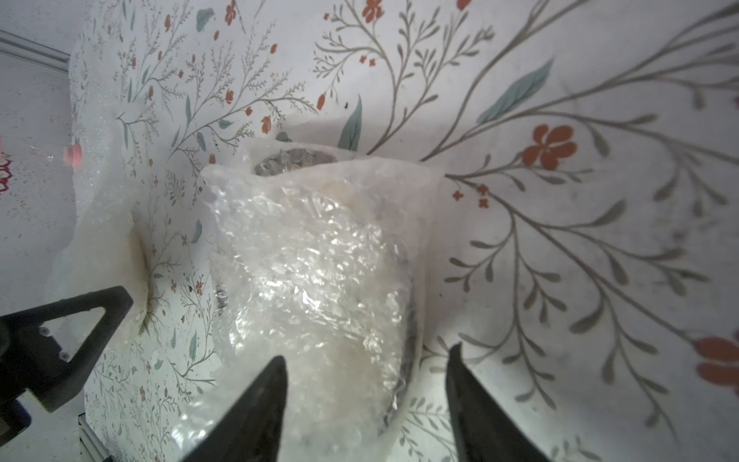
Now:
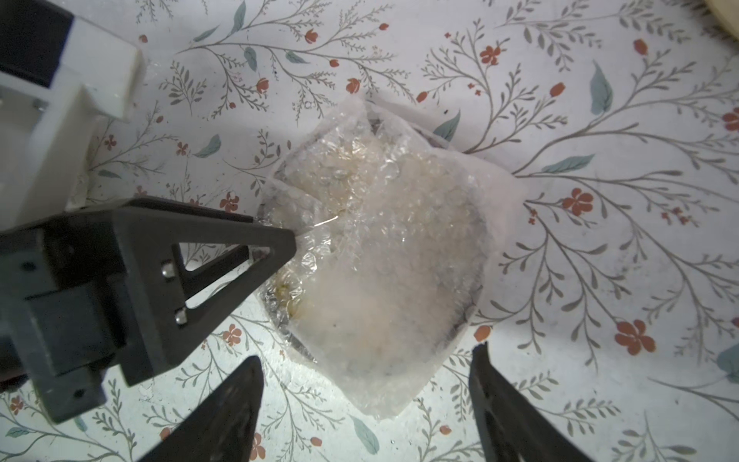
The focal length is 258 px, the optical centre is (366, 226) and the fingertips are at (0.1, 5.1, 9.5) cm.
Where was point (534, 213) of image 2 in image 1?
[484, 190]
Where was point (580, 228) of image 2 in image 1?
[564, 188]
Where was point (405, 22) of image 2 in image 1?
[289, 30]
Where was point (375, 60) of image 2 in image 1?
[275, 88]
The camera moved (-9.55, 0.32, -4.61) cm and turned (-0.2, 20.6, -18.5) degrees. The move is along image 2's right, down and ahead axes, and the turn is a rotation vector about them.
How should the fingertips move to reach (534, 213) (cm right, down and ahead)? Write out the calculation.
Match in image 1: (484, 190)
Lens distortion: small
Without the rotation = (484, 190) rotated by (0.2, -20.6, 18.5) degrees = (390, 214)
Parallax in x = 390 − 534 = -144 px
Pixels from centre = 390 − 366 = 24 px
Depth = (focal length × move right − pixels from centre × move ahead) ÷ parallax = (258 × (-9.55) − 24 × (-4.61)) ÷ (-144) = (-2463.9 − (-110.64)) ÷ (-144) = -2353.26 ÷ (-144) = 16.3 cm
Right of the camera = (x − centre x) × depth ÷ focal length = (534 − 366) × 16.3 ÷ 258 = 10.6 cm
Down from the camera = (y − centre y) × depth ÷ focal length = (213 − 226) × 16.3 ÷ 258 = -0.8 cm
Offset = (right, down, depth) − fingertips = (10.6, -0.8, 16.3) − (0.1, 5.1, 9.5) = (10.5, -5.9, 6.8) cm
Between the fingers? no
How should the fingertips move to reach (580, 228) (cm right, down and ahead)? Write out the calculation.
Match in image 1: (564, 188)
Lens distortion: small
Without the rotation = (564, 188) rotated by (0.2, -20.6, 18.5) degrees = (447, 234)
Parallax in x = 447 − 580 = -133 px
Pixels from centre = 447 − 366 = 81 px
Depth = (focal length × move right − pixels from centre × move ahead) ÷ parallax = (258 × (-9.55) − 81 × (-4.61)) ÷ (-133) = (-2463.9 − (-373.41)) ÷ (-133) = -2090.49 ÷ (-133) = 15.7 cm
Right of the camera = (x − centre x) × depth ÷ focal length = (580 − 366) × 15.7 ÷ 258 = 13.0 cm
Down from the camera = (y − centre y) × depth ÷ focal length = (228 − 226) × 15.7 ÷ 258 = 0.1 cm
Offset = (right, down, depth) − fingertips = (13.0, 0.1, 15.7) − (0.1, 5.1, 9.5) = (12.9, -5.0, 6.2) cm
Between the fingers? no
